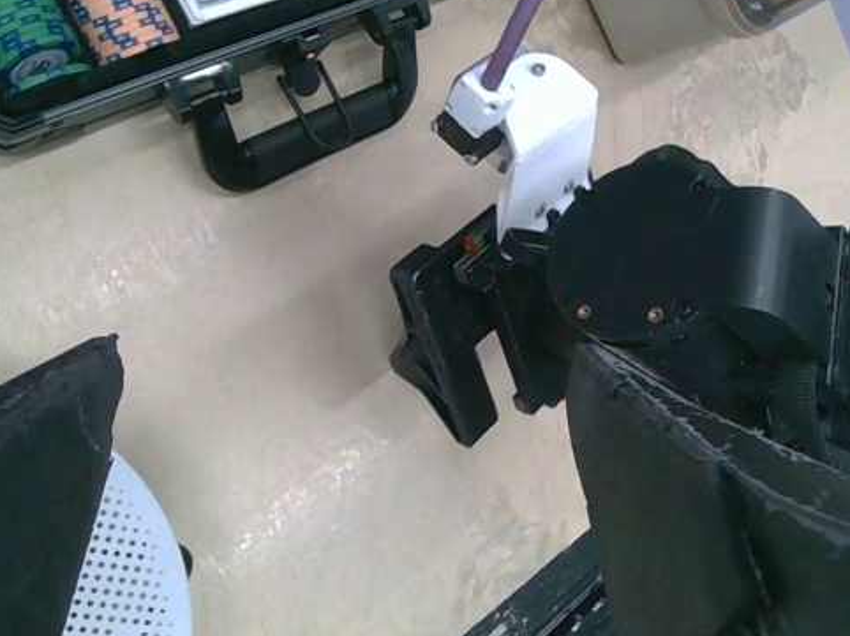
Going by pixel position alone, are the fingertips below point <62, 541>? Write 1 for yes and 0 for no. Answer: 0.
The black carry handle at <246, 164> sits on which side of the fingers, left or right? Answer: Left, as far as I can tell.
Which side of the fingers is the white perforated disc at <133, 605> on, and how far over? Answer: Looks like 8.8 centimetres left.
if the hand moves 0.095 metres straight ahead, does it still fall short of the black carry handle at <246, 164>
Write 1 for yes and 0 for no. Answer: 1
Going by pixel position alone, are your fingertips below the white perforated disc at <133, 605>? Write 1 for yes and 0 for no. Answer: 0.
